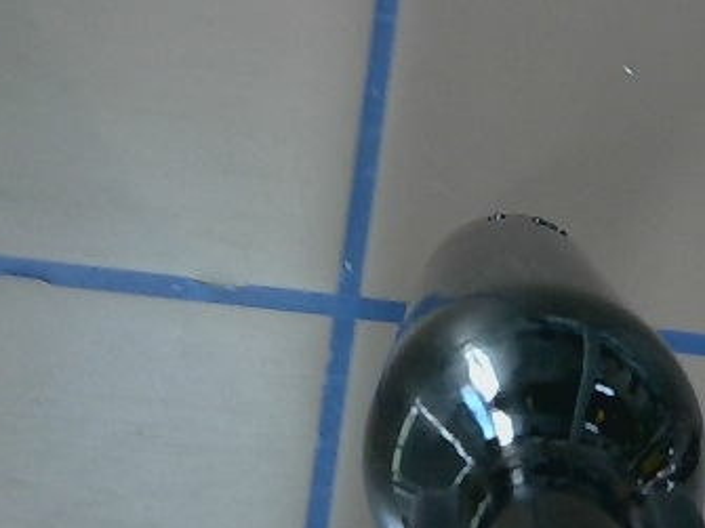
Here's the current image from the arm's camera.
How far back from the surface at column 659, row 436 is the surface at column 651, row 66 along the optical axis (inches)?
about 7.8 inches

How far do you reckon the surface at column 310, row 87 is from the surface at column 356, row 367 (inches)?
about 4.7 inches

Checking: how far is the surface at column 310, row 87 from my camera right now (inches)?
about 15.8 inches

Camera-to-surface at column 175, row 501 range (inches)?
about 17.3 inches

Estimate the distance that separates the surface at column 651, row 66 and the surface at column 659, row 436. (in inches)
about 9.4 inches

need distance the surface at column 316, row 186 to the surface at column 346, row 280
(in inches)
about 1.6 inches

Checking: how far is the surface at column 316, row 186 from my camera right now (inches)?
about 16.1 inches

